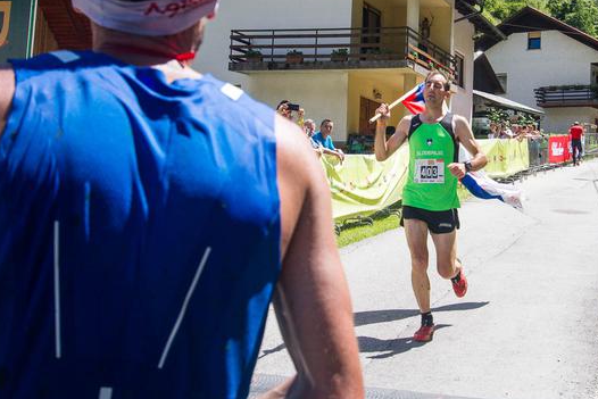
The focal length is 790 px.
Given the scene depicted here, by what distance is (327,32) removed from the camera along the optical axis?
93.3 ft

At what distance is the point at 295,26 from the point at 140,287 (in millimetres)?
28501

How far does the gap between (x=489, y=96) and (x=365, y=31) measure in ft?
60.2

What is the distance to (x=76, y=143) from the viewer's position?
121cm

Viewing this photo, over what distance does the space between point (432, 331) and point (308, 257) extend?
17.2 feet

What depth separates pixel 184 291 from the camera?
4.06ft

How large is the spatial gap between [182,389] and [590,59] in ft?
200

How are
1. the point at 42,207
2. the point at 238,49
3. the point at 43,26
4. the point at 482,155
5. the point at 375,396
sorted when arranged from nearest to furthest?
the point at 42,207, the point at 375,396, the point at 482,155, the point at 43,26, the point at 238,49

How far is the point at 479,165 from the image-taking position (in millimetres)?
6582

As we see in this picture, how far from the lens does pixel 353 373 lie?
4.54ft

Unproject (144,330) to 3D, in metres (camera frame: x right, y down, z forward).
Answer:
(-0.24, 0.20, 1.23)

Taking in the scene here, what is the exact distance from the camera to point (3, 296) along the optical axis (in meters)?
1.20

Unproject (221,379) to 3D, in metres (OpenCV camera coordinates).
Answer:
(-0.13, 0.30, 1.30)

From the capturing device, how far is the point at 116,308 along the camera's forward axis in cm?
121

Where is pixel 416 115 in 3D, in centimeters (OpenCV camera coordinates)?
(103, -74, 690)

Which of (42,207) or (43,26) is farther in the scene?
(43,26)

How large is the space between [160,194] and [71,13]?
379 inches

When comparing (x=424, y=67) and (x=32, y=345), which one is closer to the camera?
(x=32, y=345)

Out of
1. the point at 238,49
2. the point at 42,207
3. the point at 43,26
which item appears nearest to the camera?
the point at 42,207

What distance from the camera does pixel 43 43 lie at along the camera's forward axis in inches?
407

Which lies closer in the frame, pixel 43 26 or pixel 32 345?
pixel 32 345

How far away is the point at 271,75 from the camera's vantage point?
28.8 metres

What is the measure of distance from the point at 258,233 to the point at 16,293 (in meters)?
0.39
